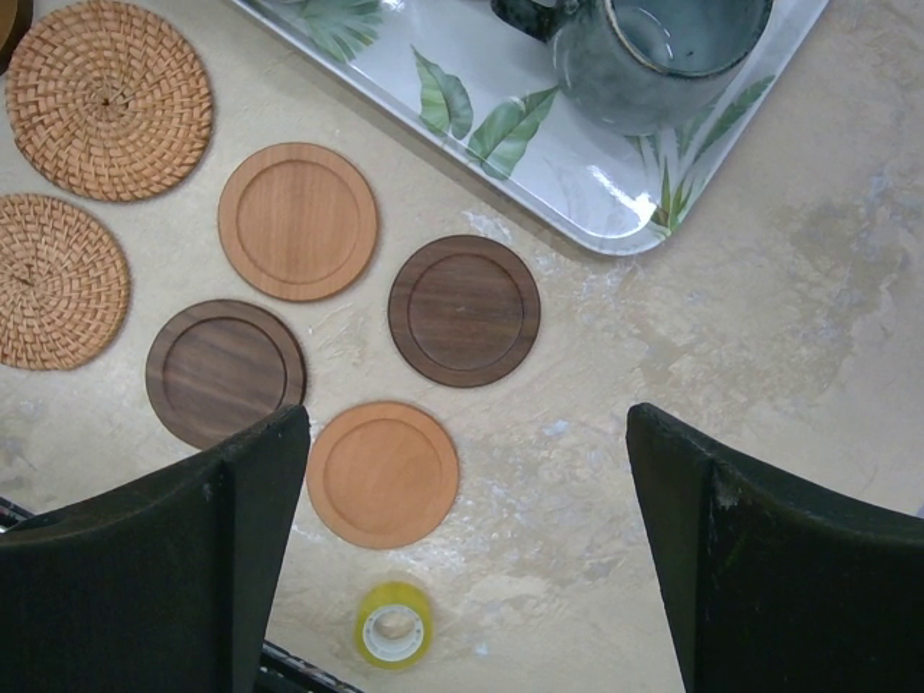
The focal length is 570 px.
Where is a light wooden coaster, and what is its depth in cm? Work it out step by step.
Pixel: (296, 208)
Opposite edges: (218, 222), (377, 222)
Apparent size = 377 - 218 = 159 px
Real size ≈ 9.0 cm
Distance = focal length * real size / apparent size = 570 * 9.0 / 159 = 32.3 cm
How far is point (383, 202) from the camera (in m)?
0.331
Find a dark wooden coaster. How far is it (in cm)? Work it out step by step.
Pixel: (464, 303)
Opposite edges: (389, 311), (539, 311)
Apparent size = 539 - 389 = 150 px
Real size ≈ 8.9 cm
Distance = focal length * real size / apparent size = 570 * 8.9 / 150 = 33.8 cm
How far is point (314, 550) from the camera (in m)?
0.344
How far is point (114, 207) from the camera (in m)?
0.317
